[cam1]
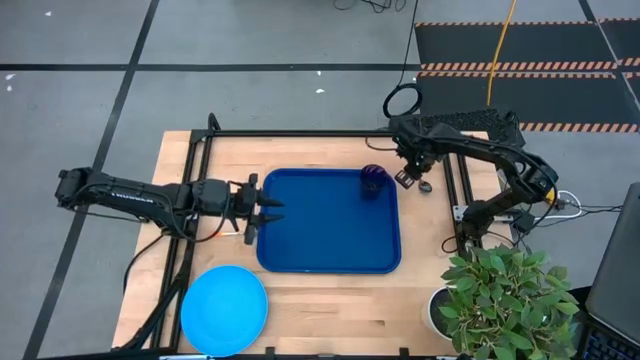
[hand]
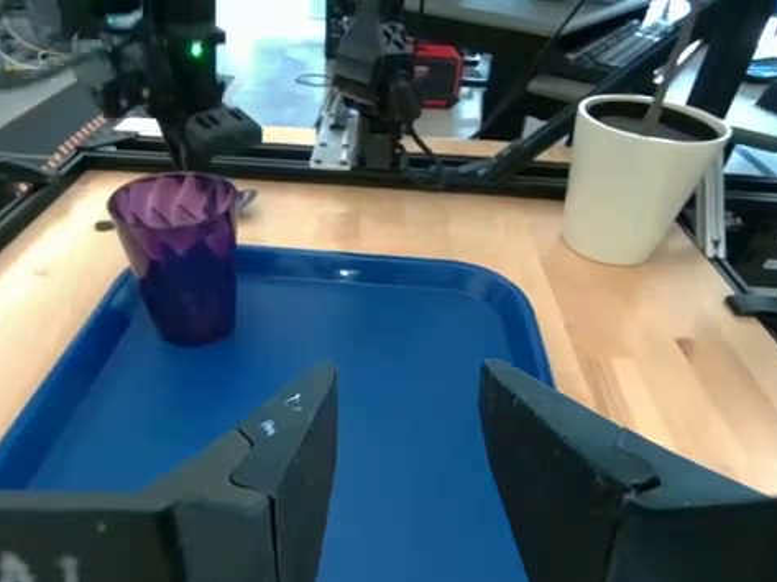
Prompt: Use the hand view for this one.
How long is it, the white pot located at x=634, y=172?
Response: Somewhere around 6.3 inches.

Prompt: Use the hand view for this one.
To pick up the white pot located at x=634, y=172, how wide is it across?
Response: 4.3 inches wide.

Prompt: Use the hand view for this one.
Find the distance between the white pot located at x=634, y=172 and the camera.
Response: I'd say 18.4 inches.

